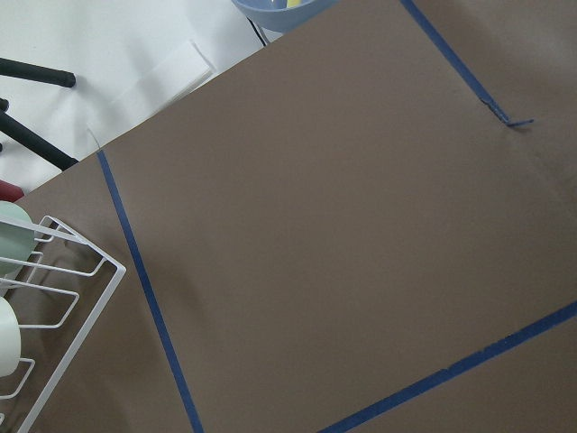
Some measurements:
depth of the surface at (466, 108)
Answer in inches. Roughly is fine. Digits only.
16
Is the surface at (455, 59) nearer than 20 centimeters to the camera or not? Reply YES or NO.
NO
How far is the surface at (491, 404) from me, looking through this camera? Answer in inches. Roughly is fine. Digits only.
14
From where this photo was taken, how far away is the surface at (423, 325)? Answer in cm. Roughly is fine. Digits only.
37
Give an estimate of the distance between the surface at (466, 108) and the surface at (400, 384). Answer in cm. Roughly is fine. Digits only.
27
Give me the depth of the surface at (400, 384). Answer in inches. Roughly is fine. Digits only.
14
